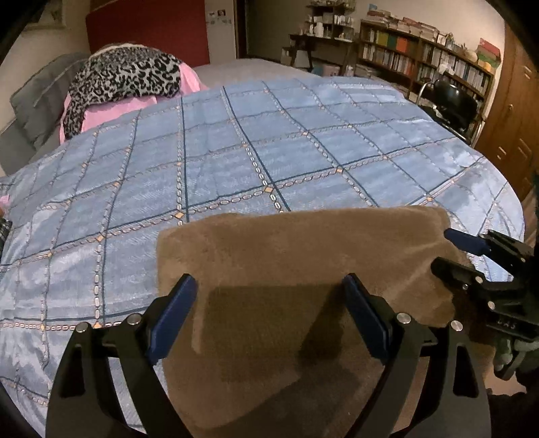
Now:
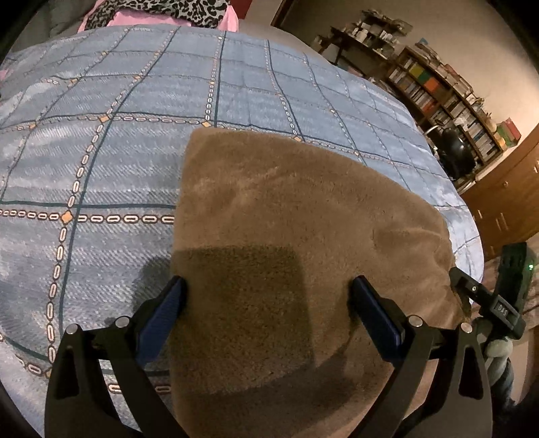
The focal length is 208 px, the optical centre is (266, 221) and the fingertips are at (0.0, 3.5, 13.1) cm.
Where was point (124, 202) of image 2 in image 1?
[132, 308]
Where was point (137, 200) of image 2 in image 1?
[141, 304]
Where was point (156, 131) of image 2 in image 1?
[141, 238]
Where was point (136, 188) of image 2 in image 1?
[138, 295]
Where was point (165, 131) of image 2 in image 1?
[148, 235]
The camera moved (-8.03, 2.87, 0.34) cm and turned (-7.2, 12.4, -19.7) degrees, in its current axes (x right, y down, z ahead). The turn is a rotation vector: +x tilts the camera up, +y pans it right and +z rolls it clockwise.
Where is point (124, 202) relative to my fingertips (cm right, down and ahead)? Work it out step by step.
Match in image 1: (132, 308)
Lens distortion: too large to triangulate
Depth: about 14.1 cm
Right of the camera: about -11.7 cm
Down from the camera: about -1.6 cm
From the fingertips = (right, down, depth) - fingertips = (-11.7, -1.6, 14.1) - (0.0, 3.5, 13.1) = (-11.7, -5.1, 1.0) cm
If I closed now, would that point be between the fingertips? no
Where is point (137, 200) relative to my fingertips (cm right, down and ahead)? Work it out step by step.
Match in image 1: (141, 304)
Lens distortion: too large to triangulate
Depth: about 14.6 cm
Right of the camera: about -10.6 cm
Down from the camera: about -1.7 cm
From the fingertips = (right, down, depth) - fingertips = (-10.6, -1.7, 14.6) - (0.0, 3.5, 13.1) = (-10.6, -5.2, 1.5) cm
If I closed now, would that point be between the fingertips? no
